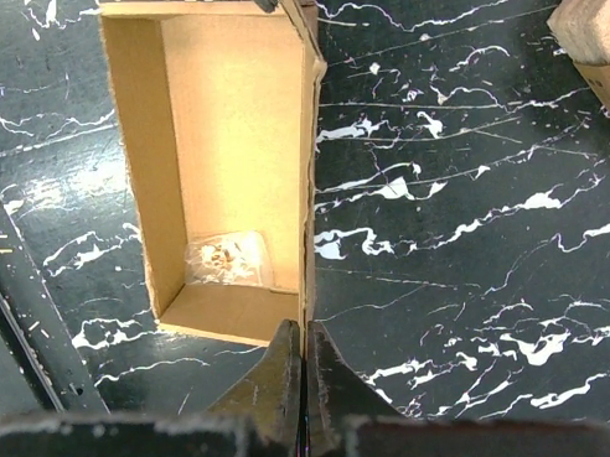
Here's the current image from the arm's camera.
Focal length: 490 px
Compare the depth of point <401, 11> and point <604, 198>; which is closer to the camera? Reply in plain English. I'd say point <401, 11>.
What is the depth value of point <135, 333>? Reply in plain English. The camera is 35.3 cm from point <135, 333>.
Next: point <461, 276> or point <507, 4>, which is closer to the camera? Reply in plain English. Closer: point <507, 4>
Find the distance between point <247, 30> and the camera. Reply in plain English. Roughly 26.6 cm.
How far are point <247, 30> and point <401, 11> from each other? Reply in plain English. About 10.3 cm apart.
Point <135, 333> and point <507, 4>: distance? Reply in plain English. About 33.6 cm apart.
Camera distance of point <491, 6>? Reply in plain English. Point <491, 6> sits about 31.1 cm away.
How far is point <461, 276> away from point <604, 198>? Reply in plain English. I'd say 11.8 cm.
